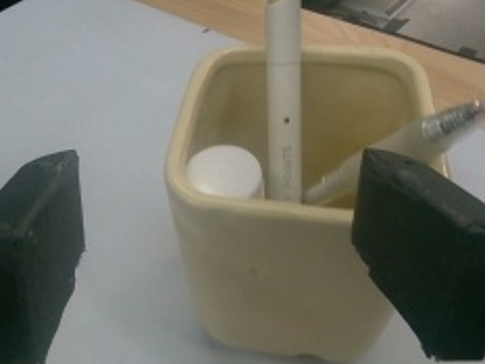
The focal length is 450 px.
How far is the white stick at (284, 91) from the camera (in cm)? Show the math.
Real size ~ 1.2 cm
Edges: (267, 91), (300, 91)
Size in the image = 300 - 267 = 33 px
Depth = focal length * real size / size in the image = 450 * 1.2 / 33 = 16.4 cm
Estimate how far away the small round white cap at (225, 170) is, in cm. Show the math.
Real size ~ 2.3 cm
Edges: (188, 167), (261, 174)
Size in the image = sqrt((261 - 188)**2 + (174 - 167)**2) = 73 px
Depth = focal length * real size / size in the image = 450 * 2.3 / 73 = 14.2 cm
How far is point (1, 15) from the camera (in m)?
0.453
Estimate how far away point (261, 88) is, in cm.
18.3
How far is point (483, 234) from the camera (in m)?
0.067
